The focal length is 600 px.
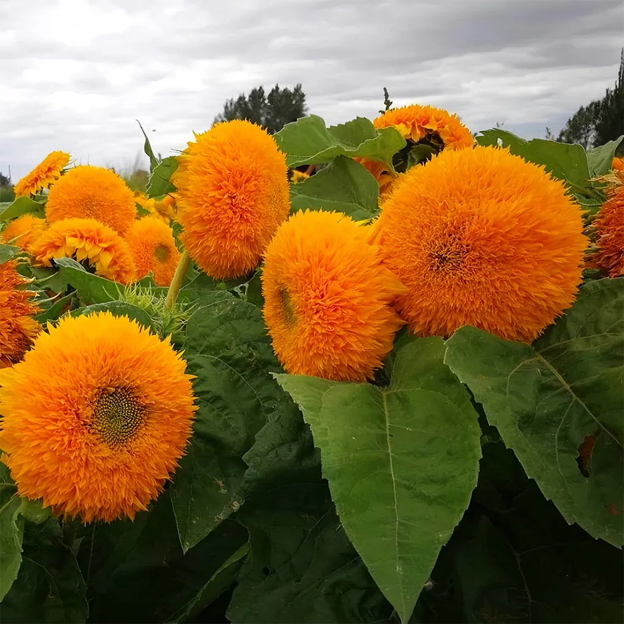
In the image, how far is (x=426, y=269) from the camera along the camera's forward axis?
0.44 metres

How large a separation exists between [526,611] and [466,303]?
0.27 meters

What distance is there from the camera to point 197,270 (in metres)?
0.76

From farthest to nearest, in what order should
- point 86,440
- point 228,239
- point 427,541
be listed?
point 228,239
point 86,440
point 427,541

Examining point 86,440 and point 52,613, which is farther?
point 52,613

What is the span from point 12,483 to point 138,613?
8.7 inches

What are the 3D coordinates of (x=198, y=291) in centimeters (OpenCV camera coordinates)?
(-13, -2, 69)

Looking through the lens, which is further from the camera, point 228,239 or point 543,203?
point 228,239

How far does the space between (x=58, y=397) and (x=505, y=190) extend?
0.36 metres

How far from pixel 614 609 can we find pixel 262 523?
286mm

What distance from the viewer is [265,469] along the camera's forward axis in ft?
1.61

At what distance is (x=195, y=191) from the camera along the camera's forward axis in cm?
57

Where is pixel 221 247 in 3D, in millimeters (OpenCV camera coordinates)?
(-86, -62, 574)

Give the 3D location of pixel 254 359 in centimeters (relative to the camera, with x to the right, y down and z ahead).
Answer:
(-6, 5, 58)

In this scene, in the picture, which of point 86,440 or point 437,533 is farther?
point 86,440

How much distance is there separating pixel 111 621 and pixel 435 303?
0.50 metres

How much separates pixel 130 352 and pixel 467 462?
0.86 feet

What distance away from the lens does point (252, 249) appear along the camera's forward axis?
1.92ft

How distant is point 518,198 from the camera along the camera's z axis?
0.42 meters

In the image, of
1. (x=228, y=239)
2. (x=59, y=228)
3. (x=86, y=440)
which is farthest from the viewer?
(x=59, y=228)

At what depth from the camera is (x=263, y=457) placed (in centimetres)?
49

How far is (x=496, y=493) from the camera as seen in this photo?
54 centimetres

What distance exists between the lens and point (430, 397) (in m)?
0.45
